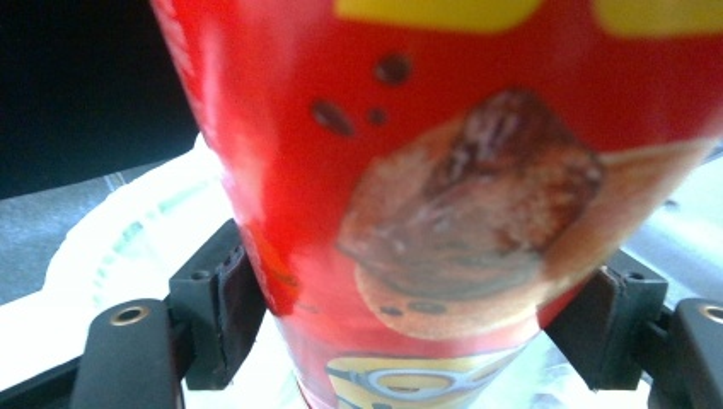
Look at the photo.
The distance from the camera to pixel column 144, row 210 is 160 mm.
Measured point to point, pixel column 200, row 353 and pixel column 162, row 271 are 131 mm apart.
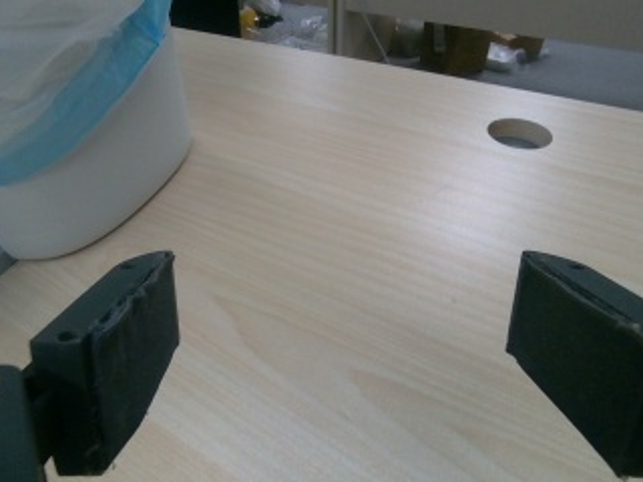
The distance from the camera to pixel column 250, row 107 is 394 mm.
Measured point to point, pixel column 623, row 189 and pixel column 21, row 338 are 384 mm apart.
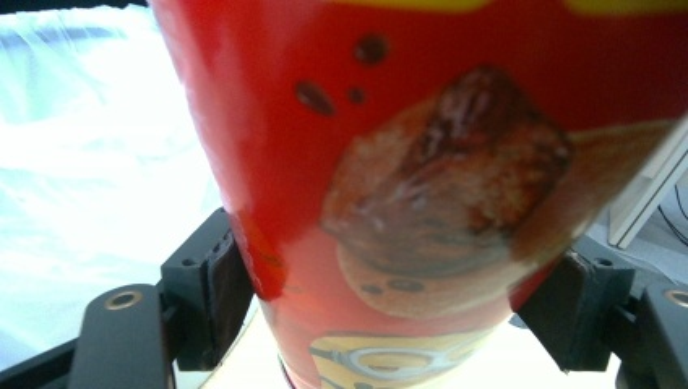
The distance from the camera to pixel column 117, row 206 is 140 mm.
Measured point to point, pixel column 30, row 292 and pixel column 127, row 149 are 69 mm apart.
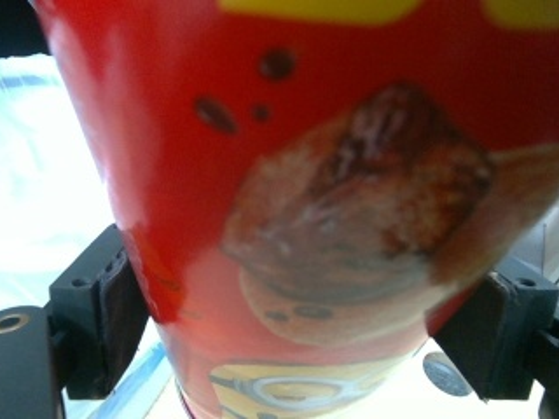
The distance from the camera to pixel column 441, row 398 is 366 mm.
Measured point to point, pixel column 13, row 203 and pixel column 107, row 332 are 285 mm apart.
